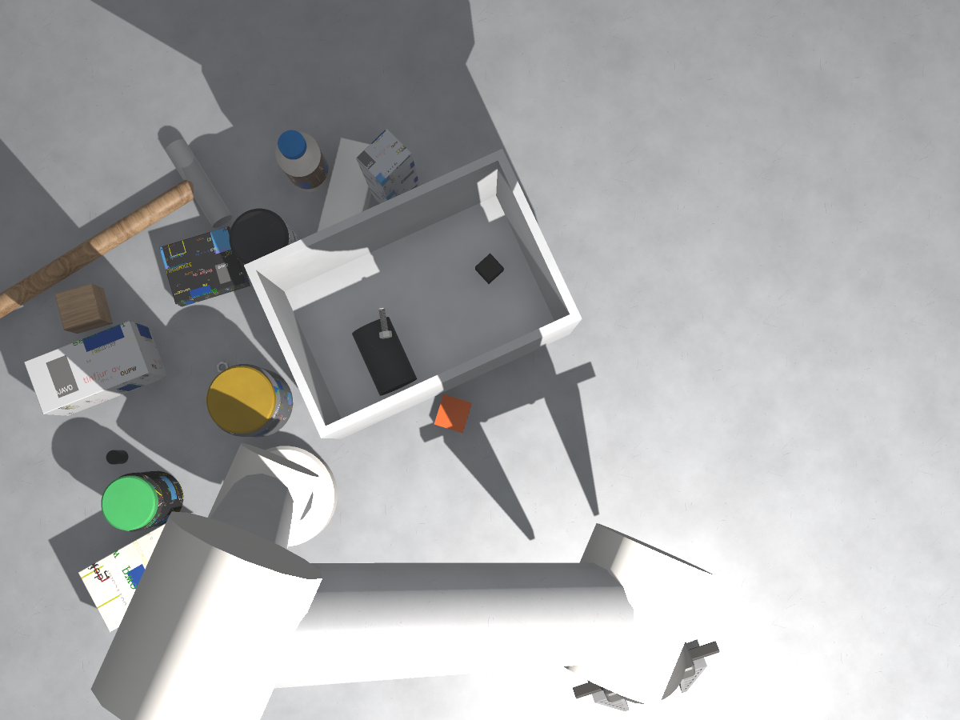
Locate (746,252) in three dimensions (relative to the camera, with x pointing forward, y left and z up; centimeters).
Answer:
(132.9, -32.3, 13.0)

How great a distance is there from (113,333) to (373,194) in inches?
13.34

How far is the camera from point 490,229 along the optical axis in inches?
52.33

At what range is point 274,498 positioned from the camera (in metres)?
0.950

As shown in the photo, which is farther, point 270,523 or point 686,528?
point 686,528

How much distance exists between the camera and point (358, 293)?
1324mm

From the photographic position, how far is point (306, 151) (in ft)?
4.029

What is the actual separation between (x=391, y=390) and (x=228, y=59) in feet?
1.501

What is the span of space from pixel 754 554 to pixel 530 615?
69.4cm

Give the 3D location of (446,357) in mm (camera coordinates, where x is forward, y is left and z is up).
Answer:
(1318, 40, 3)

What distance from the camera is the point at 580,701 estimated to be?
1.290 m

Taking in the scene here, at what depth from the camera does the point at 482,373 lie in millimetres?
1298

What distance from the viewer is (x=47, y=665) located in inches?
50.97

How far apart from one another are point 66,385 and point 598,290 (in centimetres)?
62.6

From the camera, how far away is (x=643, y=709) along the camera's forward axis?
128.9 cm

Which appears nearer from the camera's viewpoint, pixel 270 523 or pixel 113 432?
pixel 270 523

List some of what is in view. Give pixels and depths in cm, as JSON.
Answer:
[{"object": "box", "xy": [388, 167], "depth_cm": 114.9}]

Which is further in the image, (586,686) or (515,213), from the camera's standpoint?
(515,213)
